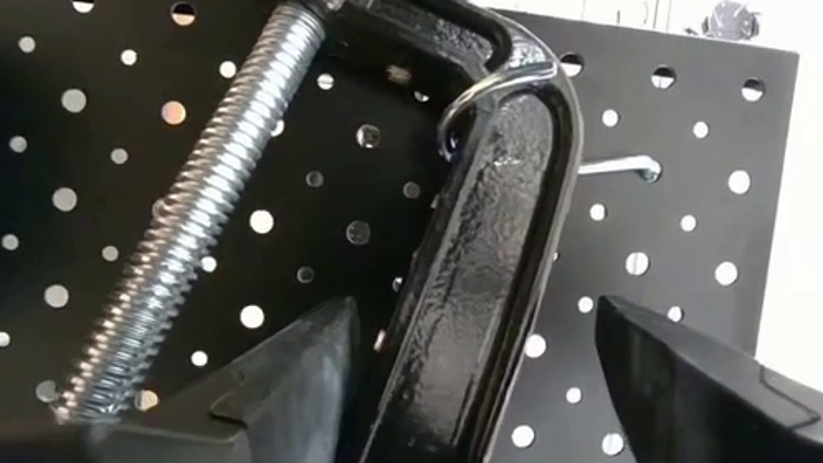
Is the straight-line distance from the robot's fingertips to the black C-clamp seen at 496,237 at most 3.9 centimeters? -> Yes
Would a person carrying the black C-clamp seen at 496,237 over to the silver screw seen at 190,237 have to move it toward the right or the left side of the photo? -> left
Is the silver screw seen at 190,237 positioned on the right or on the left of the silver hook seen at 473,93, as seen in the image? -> left
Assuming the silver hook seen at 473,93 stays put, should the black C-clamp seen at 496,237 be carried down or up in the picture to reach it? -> up
